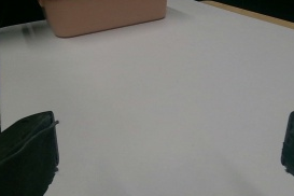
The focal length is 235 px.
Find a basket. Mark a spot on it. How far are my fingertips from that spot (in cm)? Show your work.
Where the fingertips would meet: pixel (167, 116), depth ≈ 11.2 cm
Basket: pixel (105, 0), depth ≈ 43.2 cm
Ahead = object depth − fingertip depth = 43.2 − 11.2 = 32.0 cm
Right of the fingertips ≈ -8.9 cm
Down from the fingertips ≈ -19.7 cm
Straight-line distance = √(ahead² + right² + down²) = √(32.0² + (-8.9)² + (-19.7)²) = 38.6 cm
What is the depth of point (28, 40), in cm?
42.8
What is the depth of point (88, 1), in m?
0.418
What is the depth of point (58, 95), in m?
0.286
